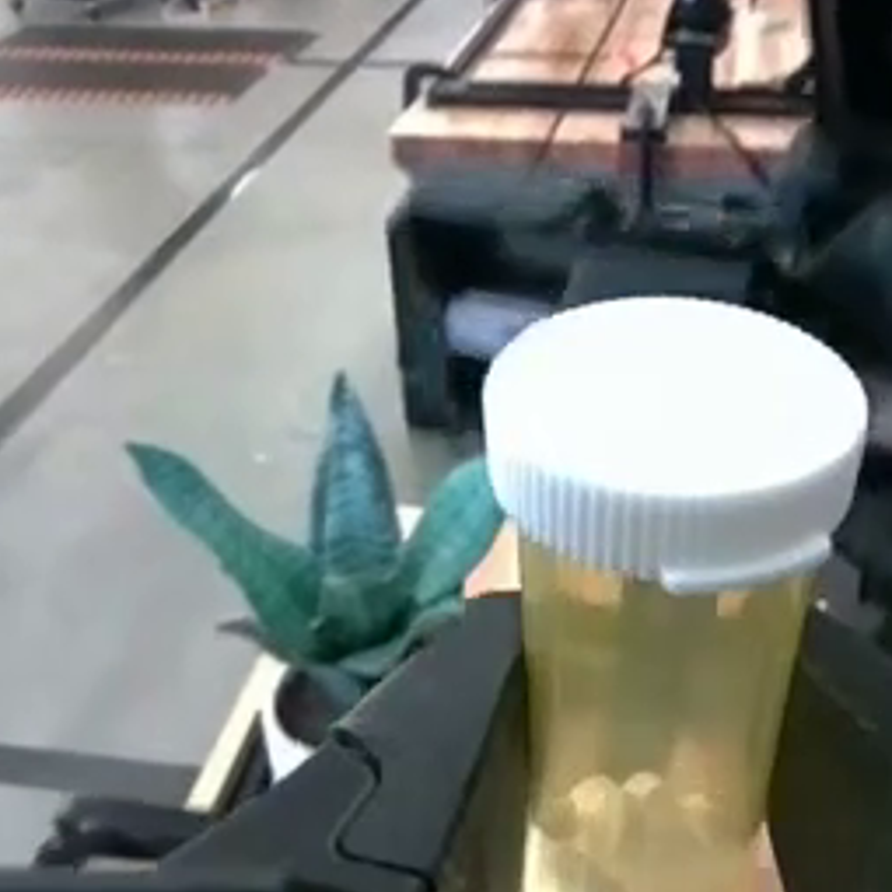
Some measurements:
The physical width of the white cap seen at <676, 442> comes out to 2.8cm.
In this image, the depth of the white cap seen at <676, 442> is roughly 8.1cm.
